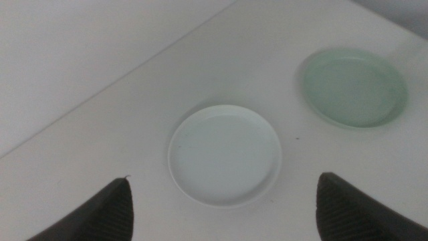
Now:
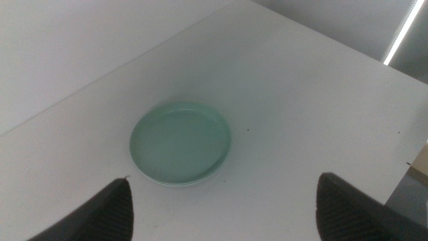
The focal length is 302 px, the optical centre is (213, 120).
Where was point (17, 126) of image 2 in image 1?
[45, 129]
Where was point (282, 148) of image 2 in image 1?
[339, 164]
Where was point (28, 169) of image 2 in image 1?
[59, 180]
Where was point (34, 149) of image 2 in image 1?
[64, 157]
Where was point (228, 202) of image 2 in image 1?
[278, 229]
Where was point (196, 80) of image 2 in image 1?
[236, 77]
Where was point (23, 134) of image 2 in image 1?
[51, 139]
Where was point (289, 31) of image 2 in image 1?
[343, 15]
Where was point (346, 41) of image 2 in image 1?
[407, 25]
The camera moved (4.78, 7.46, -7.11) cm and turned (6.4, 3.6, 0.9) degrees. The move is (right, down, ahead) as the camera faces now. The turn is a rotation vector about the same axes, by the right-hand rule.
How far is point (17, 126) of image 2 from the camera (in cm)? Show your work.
Match in image 1: (45, 129)
Lens distortion: small
With the camera's turn undone = (45, 129) rotated by (-6.4, -3.6, -0.9) degrees = (18, 167)
Shift in y = 167 − 126 = 41 px
Pixels from centre = 167 − 120 = 47 px
Depth = (focal length × move down − pixels from centre × move ahead) ÷ shift = (302 × 7.46 − 47 × (-7.11)) ÷ 41 = (2252.92 − (-334.17)) ÷ 41 = 2587.09 ÷ 41 = 63.1 cm
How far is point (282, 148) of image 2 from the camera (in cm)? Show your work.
Match in image 1: (339, 164)
Lens distortion: small
With the camera's turn undone = (339, 164) rotated by (-6.4, -3.6, -0.9) degrees = (321, 196)
Shift in y = 196 − 148 = 48 px
Pixels from centre = 196 − 120 = 76 px
Depth = (focal length × move down − pixels from centre × move ahead) ÷ shift = (302 × 7.46 − 76 × (-7.11)) ÷ 48 = (2252.92 − (-540.36)) ÷ 48 = 2793.28 ÷ 48 = 58.2 cm
